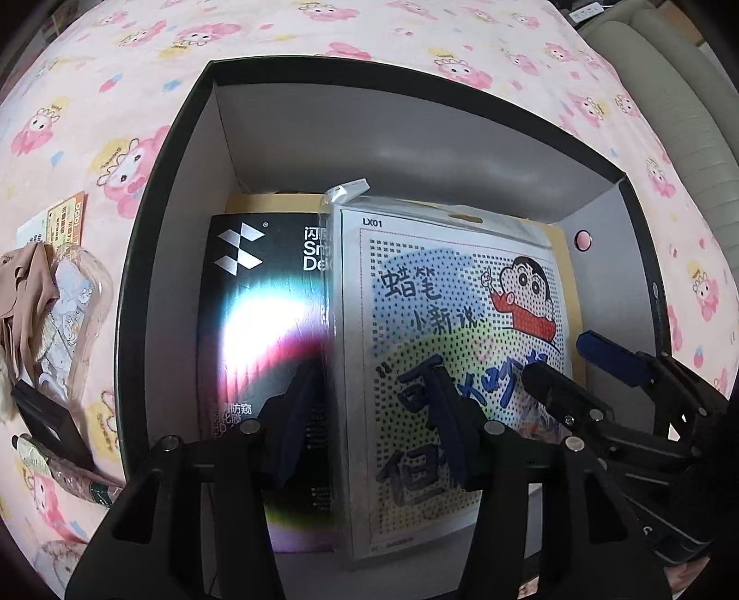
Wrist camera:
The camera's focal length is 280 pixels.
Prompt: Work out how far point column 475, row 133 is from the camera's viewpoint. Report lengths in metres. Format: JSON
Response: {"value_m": 0.138}

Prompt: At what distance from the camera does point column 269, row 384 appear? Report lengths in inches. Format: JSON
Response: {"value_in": 5.4}

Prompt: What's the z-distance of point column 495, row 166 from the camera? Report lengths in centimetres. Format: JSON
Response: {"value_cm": 16.4}

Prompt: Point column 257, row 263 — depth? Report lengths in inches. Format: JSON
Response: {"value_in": 5.8}

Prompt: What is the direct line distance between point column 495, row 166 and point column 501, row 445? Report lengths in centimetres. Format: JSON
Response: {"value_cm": 17.3}

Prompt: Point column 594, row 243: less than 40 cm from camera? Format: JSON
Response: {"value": true}

